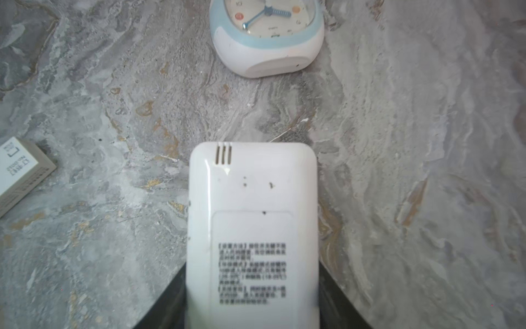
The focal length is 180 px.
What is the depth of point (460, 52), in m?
0.206
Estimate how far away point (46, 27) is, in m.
0.184
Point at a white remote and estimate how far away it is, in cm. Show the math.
Position in the image: (253, 227)
Endpoints: (187, 235), (317, 235)
Apparent size = 317 - 187 = 130 px
Actual size ≈ 5.1 cm
Distance = focal length × actual size / apparent size = 180 × 5.1 / 130 = 7.1 cm
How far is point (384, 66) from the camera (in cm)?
19.5
